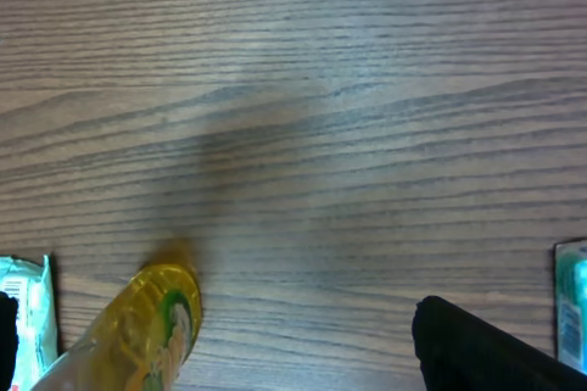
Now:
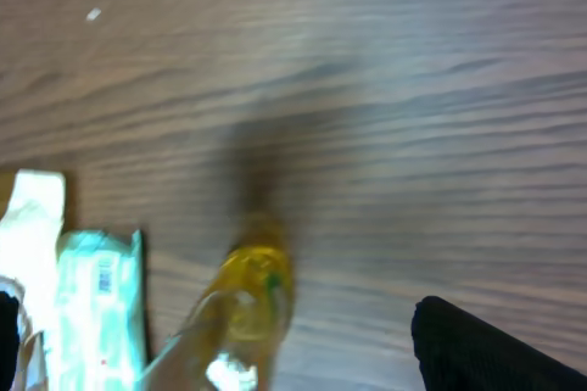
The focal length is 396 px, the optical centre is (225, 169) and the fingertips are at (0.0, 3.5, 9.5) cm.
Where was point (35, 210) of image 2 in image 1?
out of view
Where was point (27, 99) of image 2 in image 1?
out of view
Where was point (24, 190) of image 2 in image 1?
out of view
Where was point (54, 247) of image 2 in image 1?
out of view
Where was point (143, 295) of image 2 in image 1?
[55, 317]
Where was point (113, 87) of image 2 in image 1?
[18, 111]
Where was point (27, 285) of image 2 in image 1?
out of view
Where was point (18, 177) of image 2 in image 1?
out of view
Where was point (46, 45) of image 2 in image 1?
out of view
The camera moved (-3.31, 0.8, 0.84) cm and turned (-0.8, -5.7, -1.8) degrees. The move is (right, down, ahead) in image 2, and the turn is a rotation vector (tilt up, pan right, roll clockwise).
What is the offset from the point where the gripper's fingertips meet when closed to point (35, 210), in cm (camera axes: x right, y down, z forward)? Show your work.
Match in image 1: out of view, so can't triangulate
Estimated depth ≈ 25.6 cm
Right of the camera = (x - centre x) × depth / focal length = (35 - 225) × 25.6 / 396 = -12.3 cm
Down from the camera = (y - centre y) × depth / focal length = (210 - 169) × 25.6 / 396 = 2.7 cm
Offset = (right, down, depth) - fingertips = (-12.3, 2.7, 25.6) - (0.0, 3.5, 9.5) = (-12.3, -0.8, 16.1) cm
Between the fingers? no
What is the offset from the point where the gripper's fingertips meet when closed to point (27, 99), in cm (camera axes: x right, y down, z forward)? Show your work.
Match in image 1: out of view, so can't triangulate
Estimated depth ≈ 27.0 cm
Right of the camera ≈ -13.6 cm
Down from the camera ≈ -4.9 cm
Offset = (right, down, depth) - fingertips = (-13.6, -4.9, 27.0) - (0.0, 3.5, 9.5) = (-13.6, -8.4, 17.5) cm
Between the fingers? no
